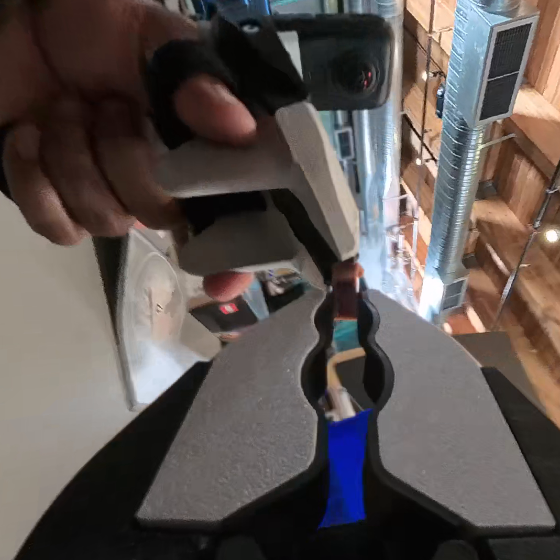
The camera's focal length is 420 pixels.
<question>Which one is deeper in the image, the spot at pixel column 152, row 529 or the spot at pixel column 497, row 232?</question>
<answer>The spot at pixel column 497, row 232.</answer>
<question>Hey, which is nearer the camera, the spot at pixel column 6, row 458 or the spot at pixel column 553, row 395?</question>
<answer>The spot at pixel column 6, row 458.</answer>
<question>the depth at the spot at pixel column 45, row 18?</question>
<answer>About 180 millimetres.</answer>
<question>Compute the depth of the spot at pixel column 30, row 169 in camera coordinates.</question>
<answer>About 181 millimetres.</answer>
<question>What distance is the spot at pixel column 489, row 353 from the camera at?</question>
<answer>About 808 millimetres.</answer>
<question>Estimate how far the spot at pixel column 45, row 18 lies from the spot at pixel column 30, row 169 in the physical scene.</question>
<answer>About 54 millimetres.</answer>
